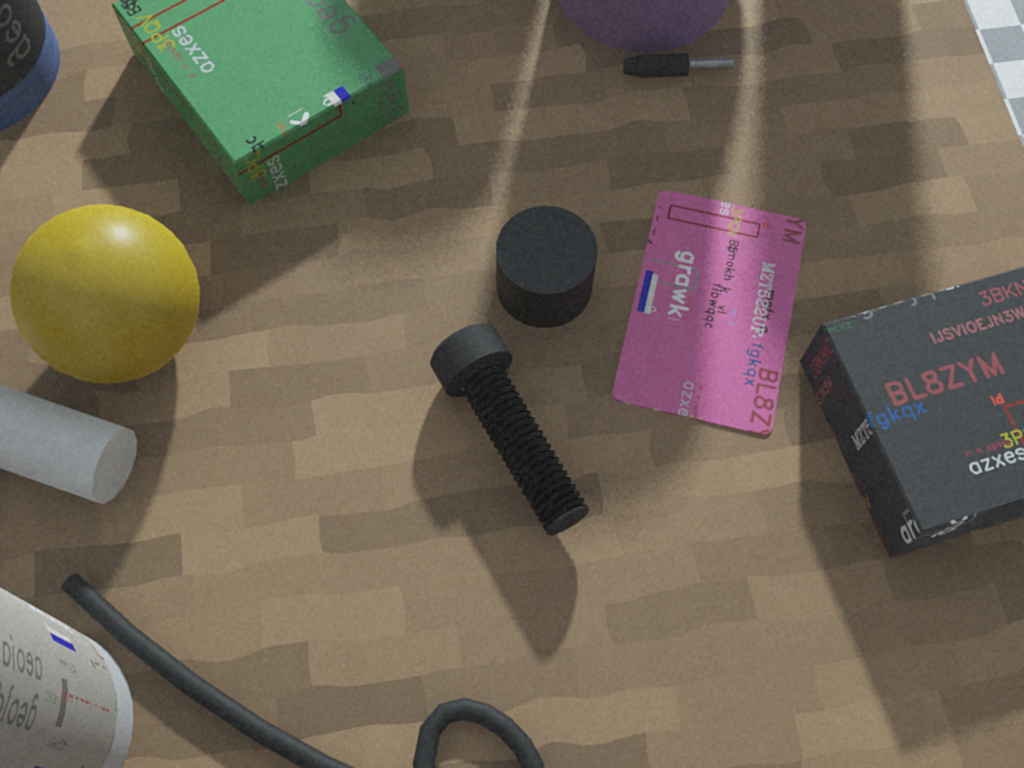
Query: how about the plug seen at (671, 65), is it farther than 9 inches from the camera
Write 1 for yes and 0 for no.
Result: 1
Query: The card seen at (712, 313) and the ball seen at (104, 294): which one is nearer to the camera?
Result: the ball
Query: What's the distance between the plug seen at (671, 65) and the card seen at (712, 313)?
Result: 4.0 inches
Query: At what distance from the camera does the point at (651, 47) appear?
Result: 16.8 inches
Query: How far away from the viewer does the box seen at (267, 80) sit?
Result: 15.3 inches
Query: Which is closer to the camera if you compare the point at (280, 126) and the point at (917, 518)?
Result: the point at (917, 518)
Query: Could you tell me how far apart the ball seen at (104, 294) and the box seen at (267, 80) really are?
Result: 4.2 inches
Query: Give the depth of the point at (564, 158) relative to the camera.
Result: 16.1 inches
